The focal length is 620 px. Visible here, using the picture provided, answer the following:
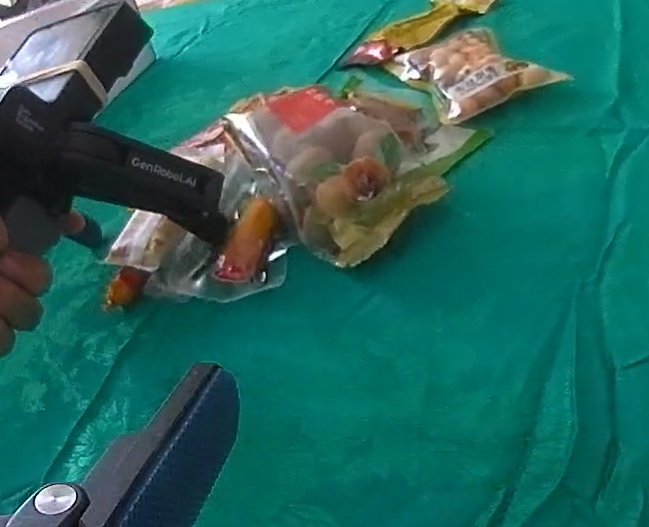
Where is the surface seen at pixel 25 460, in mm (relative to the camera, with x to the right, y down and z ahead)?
(-148, 95, 262)

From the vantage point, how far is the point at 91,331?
0.318 meters

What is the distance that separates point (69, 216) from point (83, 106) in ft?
0.169

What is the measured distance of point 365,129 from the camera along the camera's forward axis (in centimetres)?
29.2

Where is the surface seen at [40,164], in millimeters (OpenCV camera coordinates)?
(-108, -33, 211)

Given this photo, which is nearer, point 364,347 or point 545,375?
point 545,375

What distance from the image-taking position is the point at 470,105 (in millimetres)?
349

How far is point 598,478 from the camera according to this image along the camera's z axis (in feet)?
0.587

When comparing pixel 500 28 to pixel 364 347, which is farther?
pixel 500 28

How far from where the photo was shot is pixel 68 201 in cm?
23.6

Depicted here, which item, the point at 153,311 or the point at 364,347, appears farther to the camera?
the point at 153,311

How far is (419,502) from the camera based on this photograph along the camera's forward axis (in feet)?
0.645

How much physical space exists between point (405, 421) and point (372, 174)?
4.66 inches

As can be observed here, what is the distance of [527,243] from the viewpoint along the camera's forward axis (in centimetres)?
26.8

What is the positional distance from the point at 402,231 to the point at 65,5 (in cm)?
49.6

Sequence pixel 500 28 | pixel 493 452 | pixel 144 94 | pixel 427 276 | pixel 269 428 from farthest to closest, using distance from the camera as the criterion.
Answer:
pixel 144 94 > pixel 500 28 > pixel 427 276 > pixel 269 428 > pixel 493 452

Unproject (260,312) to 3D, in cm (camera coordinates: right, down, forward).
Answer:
(-3.1, 2.3, 29.0)

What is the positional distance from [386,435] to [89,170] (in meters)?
0.151

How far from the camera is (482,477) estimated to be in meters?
0.195

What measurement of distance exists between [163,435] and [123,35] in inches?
8.31

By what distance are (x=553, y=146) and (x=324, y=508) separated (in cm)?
22.5

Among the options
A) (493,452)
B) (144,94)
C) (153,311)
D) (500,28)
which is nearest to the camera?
(493,452)

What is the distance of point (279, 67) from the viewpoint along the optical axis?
0.508 meters
